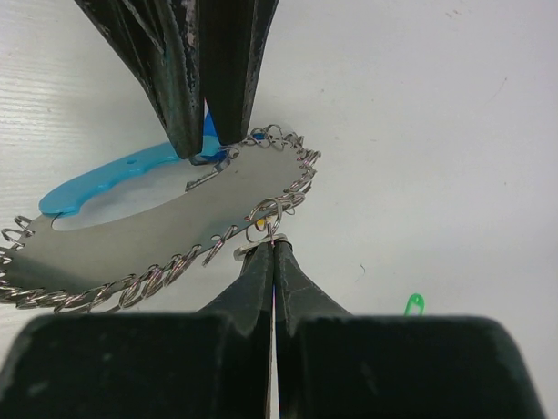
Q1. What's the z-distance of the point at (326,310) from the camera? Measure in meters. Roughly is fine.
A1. About 0.08 m

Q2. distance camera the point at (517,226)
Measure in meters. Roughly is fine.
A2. About 0.45 m

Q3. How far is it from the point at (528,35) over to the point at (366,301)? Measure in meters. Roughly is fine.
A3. About 0.42 m

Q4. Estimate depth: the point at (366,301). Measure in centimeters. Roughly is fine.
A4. About 34 cm

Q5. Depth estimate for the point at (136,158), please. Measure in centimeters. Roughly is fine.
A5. About 23 cm

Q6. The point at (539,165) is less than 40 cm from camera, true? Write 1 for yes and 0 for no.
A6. 0

